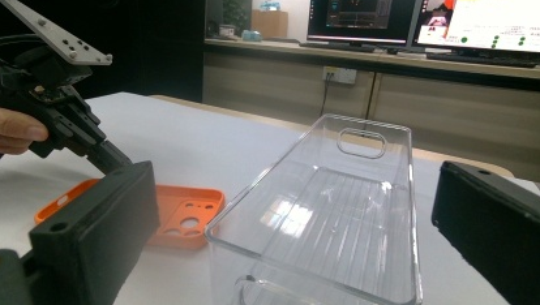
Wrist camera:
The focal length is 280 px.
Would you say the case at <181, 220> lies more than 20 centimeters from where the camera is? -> Yes.
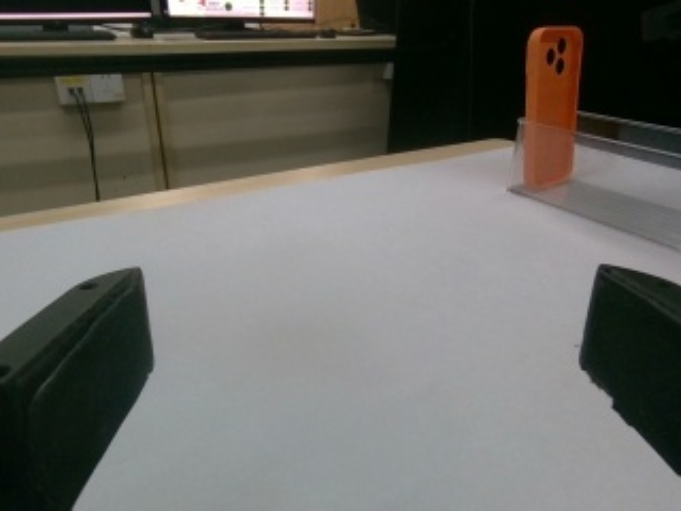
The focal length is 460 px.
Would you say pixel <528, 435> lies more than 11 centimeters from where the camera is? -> Yes.
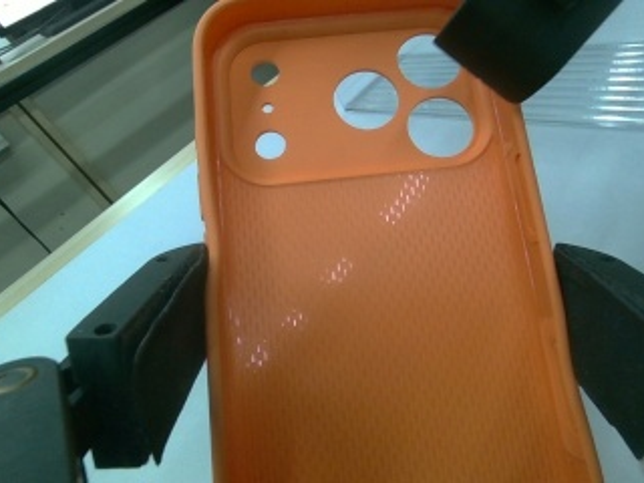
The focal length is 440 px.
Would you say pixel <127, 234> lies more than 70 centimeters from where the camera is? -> No.
